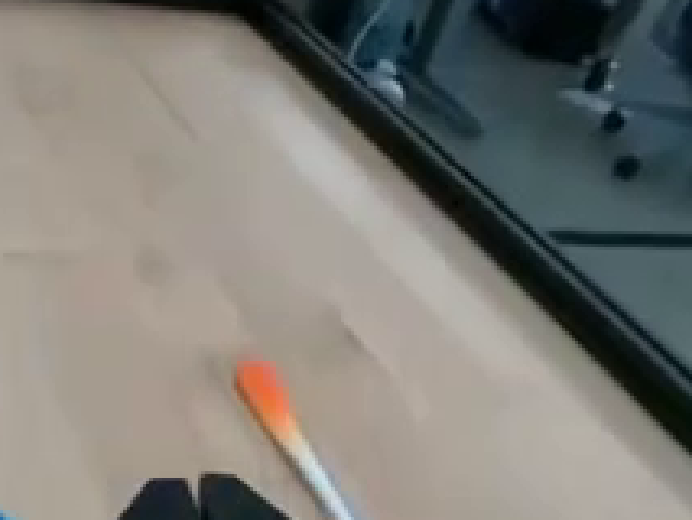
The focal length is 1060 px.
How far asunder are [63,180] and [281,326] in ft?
0.429

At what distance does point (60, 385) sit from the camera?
36.2 centimetres

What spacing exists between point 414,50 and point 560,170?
1.793 ft

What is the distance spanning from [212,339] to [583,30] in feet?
12.014

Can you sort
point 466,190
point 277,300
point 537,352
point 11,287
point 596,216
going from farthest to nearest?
point 596,216 > point 466,190 > point 537,352 > point 277,300 > point 11,287

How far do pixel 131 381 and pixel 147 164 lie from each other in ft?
0.583

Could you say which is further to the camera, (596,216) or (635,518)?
(596,216)

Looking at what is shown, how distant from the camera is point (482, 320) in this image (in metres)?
0.503

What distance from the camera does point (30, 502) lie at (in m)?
0.309

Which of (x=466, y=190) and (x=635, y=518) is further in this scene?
(x=466, y=190)

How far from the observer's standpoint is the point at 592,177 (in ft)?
10.533

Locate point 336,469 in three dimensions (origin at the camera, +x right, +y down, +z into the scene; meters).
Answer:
(-0.004, 0.074, 0.377)

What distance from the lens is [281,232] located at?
51.3cm

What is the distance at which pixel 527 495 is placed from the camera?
1.324ft

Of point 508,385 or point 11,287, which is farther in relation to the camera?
point 508,385

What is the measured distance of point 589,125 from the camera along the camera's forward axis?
11.780ft

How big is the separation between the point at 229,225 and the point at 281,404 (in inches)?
5.16

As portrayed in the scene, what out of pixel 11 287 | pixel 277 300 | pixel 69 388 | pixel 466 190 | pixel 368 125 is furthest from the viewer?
pixel 368 125

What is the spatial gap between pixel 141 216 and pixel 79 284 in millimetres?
71

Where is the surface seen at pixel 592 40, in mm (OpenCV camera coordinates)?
(797, -733, 3906)

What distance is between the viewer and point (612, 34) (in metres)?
3.706

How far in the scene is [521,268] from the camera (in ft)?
1.796

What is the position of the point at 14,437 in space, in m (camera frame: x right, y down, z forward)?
(-0.108, 0.058, 0.331)
